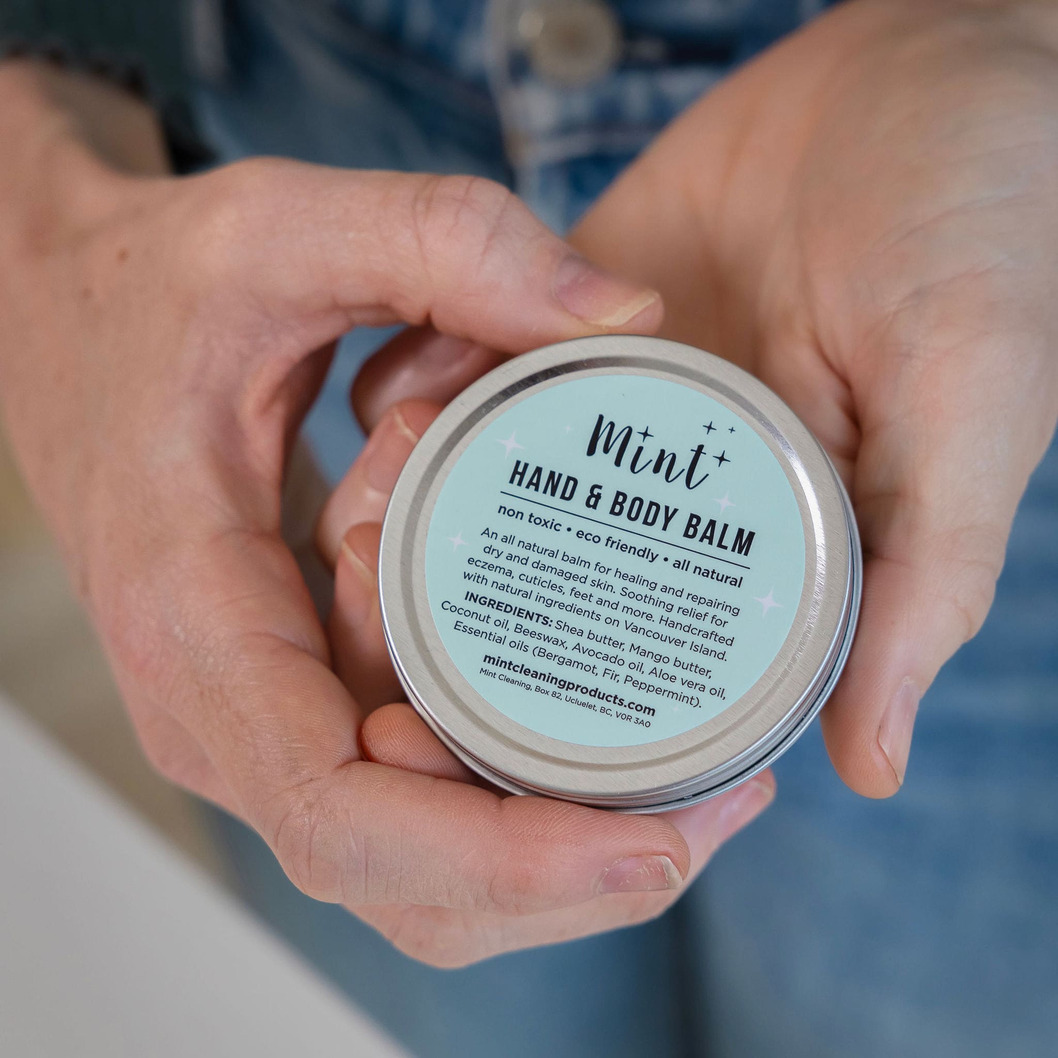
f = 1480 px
distance camera pixel (x=460, y=360)
256 mm.
Would you say pixel (x=680, y=168) or pixel (x=301, y=271) is farther from the camera?
Pixel (x=680, y=168).
Less than 490 mm from the camera: is that where the round metal tin at (x=684, y=750) is?
Yes.
Which is closest to the camera between pixel (x=1002, y=787) and the tin lid?
The tin lid.
